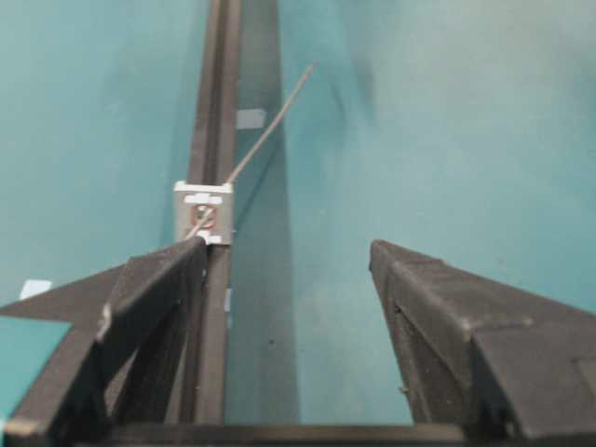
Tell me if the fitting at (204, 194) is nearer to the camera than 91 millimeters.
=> no
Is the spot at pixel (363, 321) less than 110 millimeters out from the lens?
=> no
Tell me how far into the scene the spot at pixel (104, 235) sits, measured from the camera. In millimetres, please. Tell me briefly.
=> About 273 millimeters.
